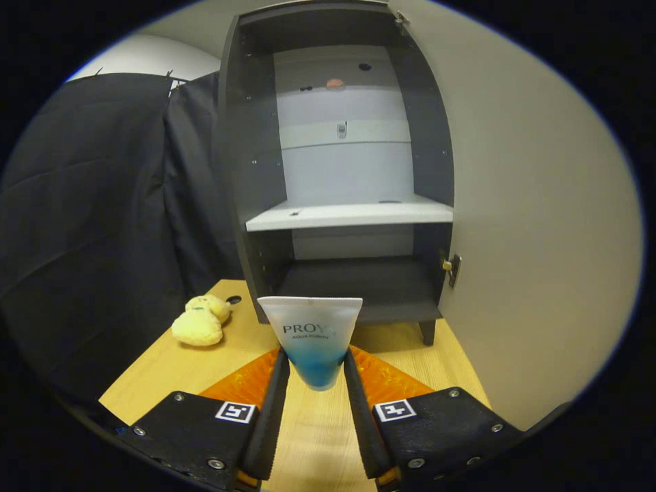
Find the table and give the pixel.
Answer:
[149,378]

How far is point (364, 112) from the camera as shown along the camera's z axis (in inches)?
19.08

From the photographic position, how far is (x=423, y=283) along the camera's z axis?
1.424 feet

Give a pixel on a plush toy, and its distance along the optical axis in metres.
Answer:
[200,322], 0.409 metres

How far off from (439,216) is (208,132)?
1.096m

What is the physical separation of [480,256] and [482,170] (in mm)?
128

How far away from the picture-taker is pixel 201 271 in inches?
38.57

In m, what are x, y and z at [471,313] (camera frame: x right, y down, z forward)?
(0.207, 0.107, 0.258)

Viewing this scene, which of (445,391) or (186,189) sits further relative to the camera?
(186,189)

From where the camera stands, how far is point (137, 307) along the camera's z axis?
64.4 centimetres

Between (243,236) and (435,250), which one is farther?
(435,250)

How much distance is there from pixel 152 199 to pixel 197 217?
25.8cm

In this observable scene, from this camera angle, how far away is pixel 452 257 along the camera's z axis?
32.4 centimetres

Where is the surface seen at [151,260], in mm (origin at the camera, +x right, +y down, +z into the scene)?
(-777, 61, 763)

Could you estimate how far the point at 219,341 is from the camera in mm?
424

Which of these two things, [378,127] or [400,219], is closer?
[400,219]

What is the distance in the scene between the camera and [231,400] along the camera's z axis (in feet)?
0.223

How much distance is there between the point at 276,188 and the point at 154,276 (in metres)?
0.769

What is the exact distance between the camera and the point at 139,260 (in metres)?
0.700

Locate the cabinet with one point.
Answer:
(347, 171)

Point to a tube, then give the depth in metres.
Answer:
(310, 338), 0.106 metres
